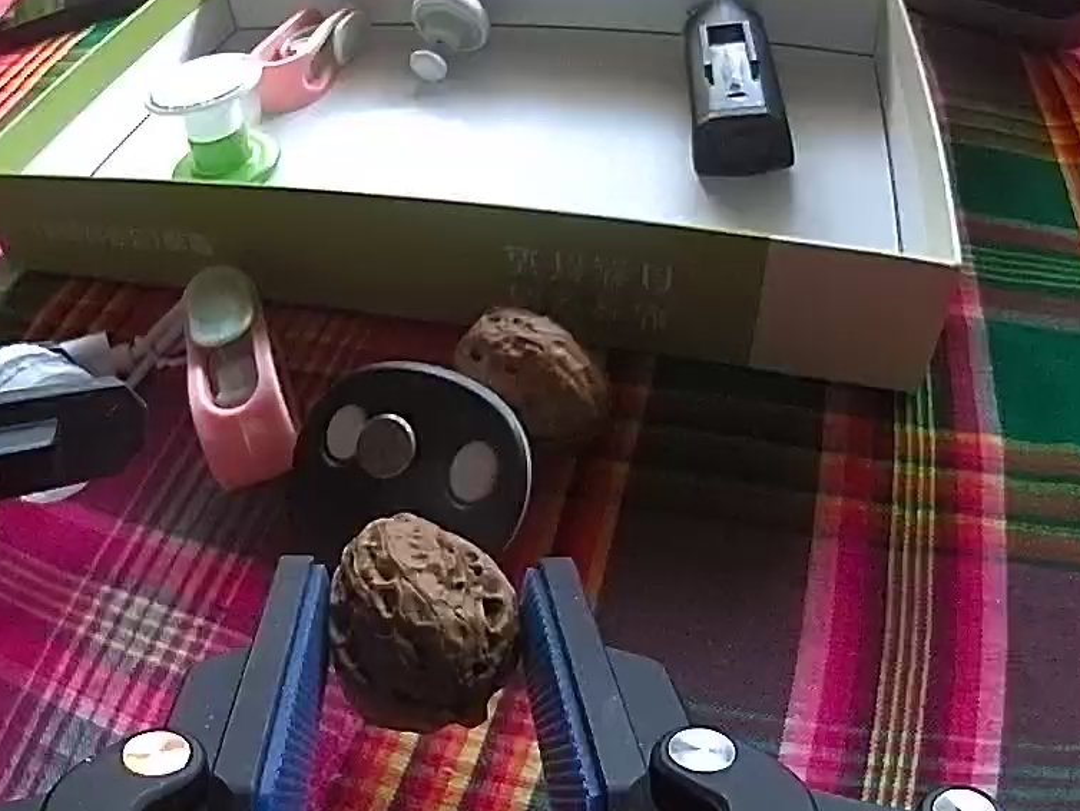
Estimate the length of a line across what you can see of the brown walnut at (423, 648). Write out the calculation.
Actual size ~ 3.0 cm
Endpoints: (420, 734), (428, 521)
Size in the image = sqrt((428 - 420)**2 + (734 - 521)**2) = 213 px
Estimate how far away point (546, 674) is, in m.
0.098
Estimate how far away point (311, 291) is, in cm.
20.1
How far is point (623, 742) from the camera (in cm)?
7.9
